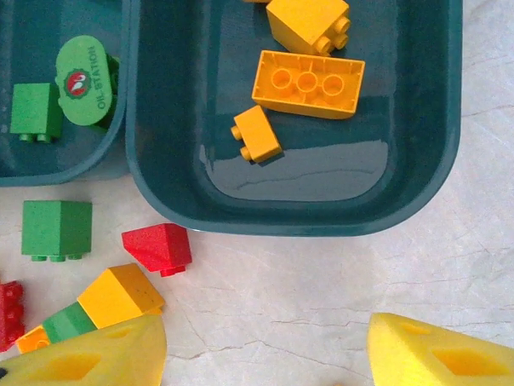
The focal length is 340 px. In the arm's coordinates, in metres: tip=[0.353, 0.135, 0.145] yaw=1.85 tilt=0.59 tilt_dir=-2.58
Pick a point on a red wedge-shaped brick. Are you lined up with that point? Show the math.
Red wedge-shaped brick: at (157, 247)
Going straight down, the gripper lands at: (301, 278)
Error right in the image ≈ -0.087 m
Error up in the image ≈ 0.021 m
Image right, in the arm's axes = (cos(yaw), sin(yaw)) = (cos(1.85), sin(1.85)) = (-0.276, 0.961)
Image up, in the arm's axes = (-sin(yaw), cos(yaw)) = (-0.961, -0.276)
Move = error right × image right + error up × image up = -0.087 × (-0.276, 0.961) + 0.021 × (-0.961, -0.276) = (0.004, -0.089) m
New position = tip + move = (0.353, 0.135) + (0.004, -0.089) = (0.357, 0.046) m
Distance to move = √(0.004² + (-0.089)²) = 0.089 m
Lined up (within 0.02 m)? 0.089 ≥ 0.02, so no
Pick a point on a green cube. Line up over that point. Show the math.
Green cube: at (55, 228)
Going straight down, the gripper lands at: (301, 278)
Error right in the image ≈ -0.163 m
Error up in the image ≈ 0.034 m
Image right, in the arm's axes = (cos(yaw), sin(yaw)) = (cos(1.85), sin(1.85)) = (-0.276, 0.961)
Image up, in the arm's axes = (-sin(yaw), cos(yaw)) = (-0.961, -0.276)
Move = error right × image right + error up × image up = -0.163 × (-0.276, 0.961) + 0.034 × (-0.961, -0.276) = (0.012, -0.166) m
New position = tip + move = (0.353, 0.135) + (0.012, -0.166) = (0.365, -0.031) m
Distance to move = √(0.012² + (-0.166)²) = 0.166 m
Already lined up (within 0.02 m)? 0.166 ≥ 0.02, so no
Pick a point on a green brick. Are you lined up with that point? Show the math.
Green brick: at (34, 112)
Going straight down, the gripper lands at: (301, 278)
Error right in the image ≈ -0.195 m
Error up in the image ≈ 0.122 m
Image right, in the arm's axes = (cos(yaw), sin(yaw)) = (cos(1.85), sin(1.85)) = (-0.276, 0.961)
Image up, in the arm's axes = (-sin(yaw), cos(yaw)) = (-0.961, -0.276)
Move = error right × image right + error up × image up = -0.195 × (-0.276, 0.961) + 0.122 × (-0.961, -0.276) = (-0.063, -0.221) m
New position = tip + move = (0.353, 0.135) + (-0.063, -0.221) = (0.290, -0.086) m
Distance to move = √((-0.063)² + (-0.221)²) = 0.230 m
Lined up (within 0.02 m)? 0.230 ≥ 0.02, so no
